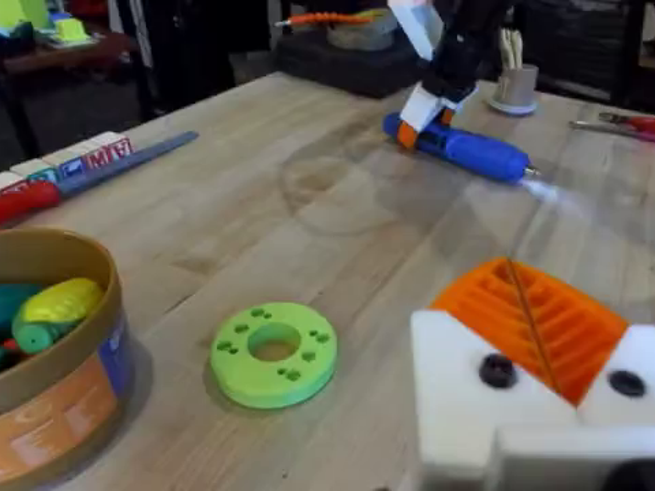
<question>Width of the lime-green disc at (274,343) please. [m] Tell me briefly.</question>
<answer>Just about 0.086 m.</answer>
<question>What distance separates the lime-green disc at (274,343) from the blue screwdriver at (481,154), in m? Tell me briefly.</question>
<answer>Around 0.360 m.</answer>
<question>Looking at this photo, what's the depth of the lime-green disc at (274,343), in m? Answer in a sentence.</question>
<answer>The camera is 0.375 m from the lime-green disc at (274,343).</answer>
